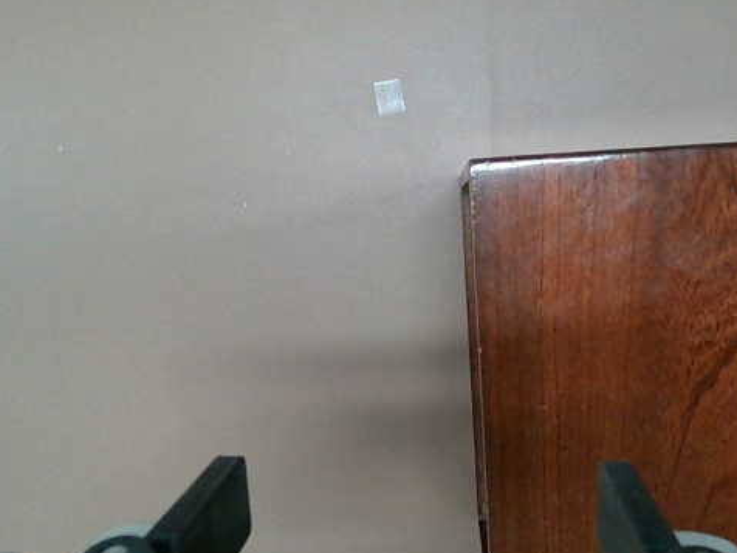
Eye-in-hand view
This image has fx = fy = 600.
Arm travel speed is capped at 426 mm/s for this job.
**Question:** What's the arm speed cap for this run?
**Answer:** 426 mm/s

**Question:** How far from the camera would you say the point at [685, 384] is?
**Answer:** 0.344 metres

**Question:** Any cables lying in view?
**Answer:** No, none visible.

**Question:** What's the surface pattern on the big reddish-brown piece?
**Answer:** It has a dark wood grain with a glossy finish.

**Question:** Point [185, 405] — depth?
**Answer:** 0.599 metres

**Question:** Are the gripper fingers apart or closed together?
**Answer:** Apart, gripper open

